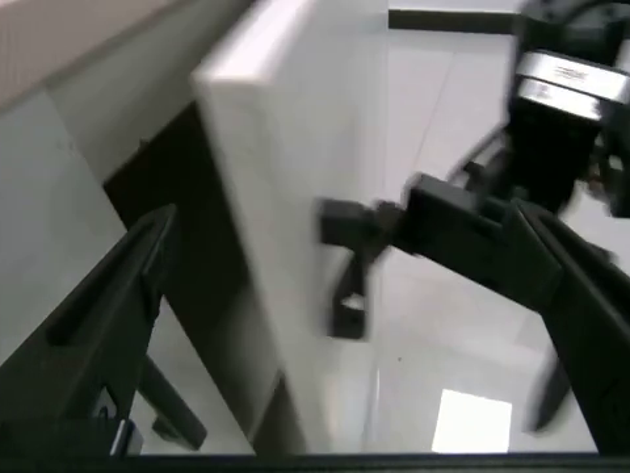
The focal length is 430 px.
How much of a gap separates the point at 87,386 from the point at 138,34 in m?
0.146

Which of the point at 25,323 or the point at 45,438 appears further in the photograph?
the point at 25,323

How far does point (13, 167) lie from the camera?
0.136 m

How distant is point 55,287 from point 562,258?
6.79 inches

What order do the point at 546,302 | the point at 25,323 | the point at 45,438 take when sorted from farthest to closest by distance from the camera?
the point at 25,323 → the point at 546,302 → the point at 45,438

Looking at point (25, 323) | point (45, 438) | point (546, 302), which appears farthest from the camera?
point (25, 323)

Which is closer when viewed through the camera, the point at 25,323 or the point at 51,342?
the point at 51,342

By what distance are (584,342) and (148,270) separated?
100mm

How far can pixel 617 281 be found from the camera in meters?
0.094

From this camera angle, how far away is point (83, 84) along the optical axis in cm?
15.2

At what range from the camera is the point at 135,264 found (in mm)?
101

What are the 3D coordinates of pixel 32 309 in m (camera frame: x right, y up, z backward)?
(-0.104, -0.027, -0.158)

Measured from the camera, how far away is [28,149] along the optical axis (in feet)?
0.457

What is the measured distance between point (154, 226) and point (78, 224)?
0.239 ft

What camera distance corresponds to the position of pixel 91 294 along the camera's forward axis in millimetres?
91

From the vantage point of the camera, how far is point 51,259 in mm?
161

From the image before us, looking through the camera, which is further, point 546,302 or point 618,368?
point 546,302

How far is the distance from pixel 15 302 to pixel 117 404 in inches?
3.66

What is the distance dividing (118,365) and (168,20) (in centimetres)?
15.6

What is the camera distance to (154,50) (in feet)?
0.592

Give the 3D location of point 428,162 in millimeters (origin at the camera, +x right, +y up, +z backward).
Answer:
(336, 221, -1291)

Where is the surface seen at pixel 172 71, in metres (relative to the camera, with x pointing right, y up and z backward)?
(-0.065, 0.075, -0.195)

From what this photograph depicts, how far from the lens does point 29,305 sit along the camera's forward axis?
0.157 metres
